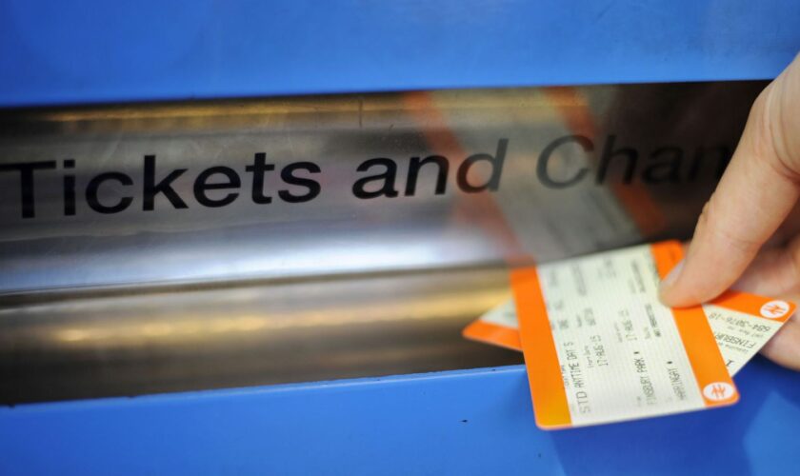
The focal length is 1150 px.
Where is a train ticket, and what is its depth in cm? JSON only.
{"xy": [721, 313], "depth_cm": 32.4}
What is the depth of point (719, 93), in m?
0.325
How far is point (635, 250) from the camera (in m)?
0.358
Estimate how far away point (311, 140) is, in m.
0.315
